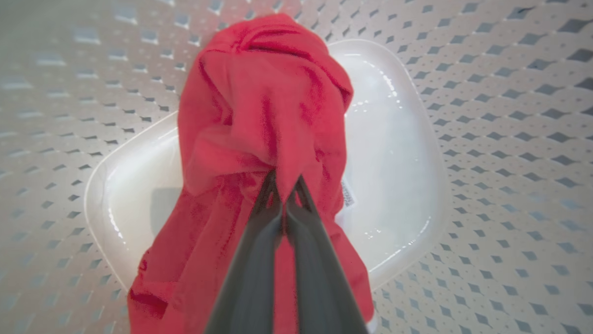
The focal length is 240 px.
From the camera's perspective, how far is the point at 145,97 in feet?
0.363

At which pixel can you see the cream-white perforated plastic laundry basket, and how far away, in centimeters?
[492,136], 14.2 centimeters

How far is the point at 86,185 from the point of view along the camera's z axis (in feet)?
0.444

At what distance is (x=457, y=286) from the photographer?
0.544 ft

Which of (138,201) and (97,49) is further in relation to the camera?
(138,201)

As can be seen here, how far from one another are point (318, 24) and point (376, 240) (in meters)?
0.165

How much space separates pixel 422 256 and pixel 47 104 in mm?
239

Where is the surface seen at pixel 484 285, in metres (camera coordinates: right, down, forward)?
(0.121, 0.077, 0.155)

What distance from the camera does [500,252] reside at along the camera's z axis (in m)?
0.155

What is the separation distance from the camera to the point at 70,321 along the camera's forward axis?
0.120 meters

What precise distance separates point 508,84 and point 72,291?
256 millimetres

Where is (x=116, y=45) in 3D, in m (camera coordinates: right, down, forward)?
(-0.058, -0.039, 0.072)

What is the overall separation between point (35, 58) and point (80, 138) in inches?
2.35

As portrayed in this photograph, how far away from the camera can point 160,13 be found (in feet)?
0.229

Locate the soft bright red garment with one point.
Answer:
[261,112]

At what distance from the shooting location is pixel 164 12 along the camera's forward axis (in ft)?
0.230

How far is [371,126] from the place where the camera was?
184 millimetres

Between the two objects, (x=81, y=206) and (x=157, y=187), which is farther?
(x=157, y=187)
